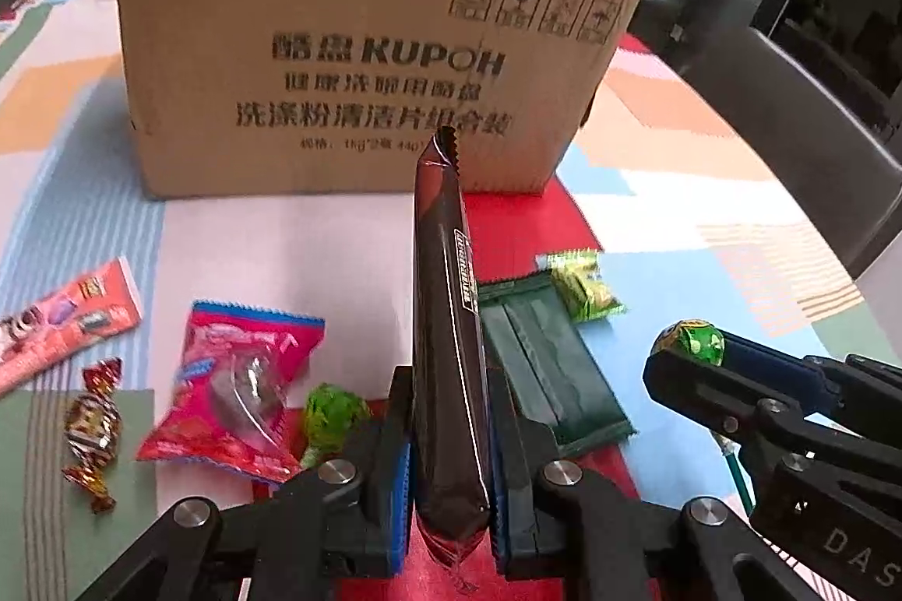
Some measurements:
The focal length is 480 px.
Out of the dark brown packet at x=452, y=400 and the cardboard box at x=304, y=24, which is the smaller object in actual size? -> dark brown packet
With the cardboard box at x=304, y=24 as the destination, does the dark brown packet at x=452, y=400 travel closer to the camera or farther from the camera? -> farther
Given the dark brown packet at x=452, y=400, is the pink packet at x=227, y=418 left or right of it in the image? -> left
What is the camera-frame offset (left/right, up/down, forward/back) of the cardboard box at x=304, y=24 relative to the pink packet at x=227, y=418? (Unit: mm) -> right by 14 / up by 144 / forward by 31
